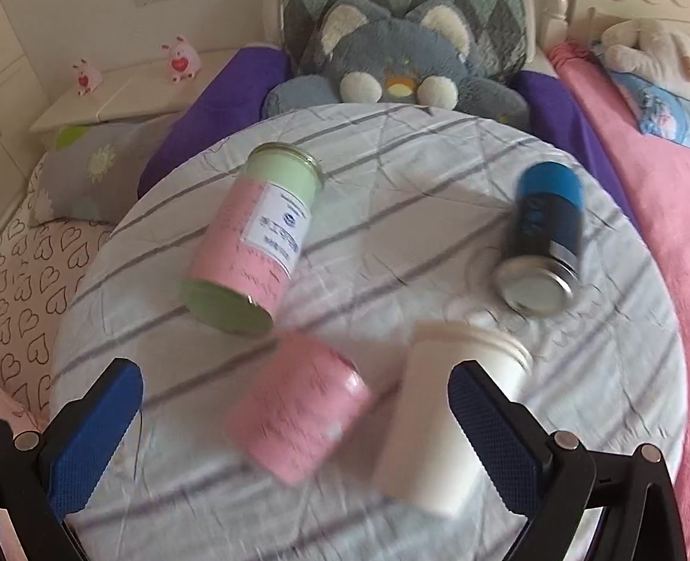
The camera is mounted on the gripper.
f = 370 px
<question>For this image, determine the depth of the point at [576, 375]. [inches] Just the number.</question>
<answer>8.7</answer>
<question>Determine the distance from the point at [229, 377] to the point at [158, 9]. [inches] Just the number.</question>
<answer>54.8</answer>
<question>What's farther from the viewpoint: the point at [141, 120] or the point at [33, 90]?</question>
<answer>point at [33, 90]</answer>
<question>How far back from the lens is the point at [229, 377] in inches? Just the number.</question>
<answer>9.1</answer>
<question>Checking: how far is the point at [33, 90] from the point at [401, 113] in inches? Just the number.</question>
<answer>76.7</answer>
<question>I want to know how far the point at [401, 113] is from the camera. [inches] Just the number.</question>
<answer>15.3</answer>
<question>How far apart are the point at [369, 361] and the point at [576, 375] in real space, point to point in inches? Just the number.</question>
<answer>6.1</answer>
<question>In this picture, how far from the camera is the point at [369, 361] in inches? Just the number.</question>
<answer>9.4</answer>
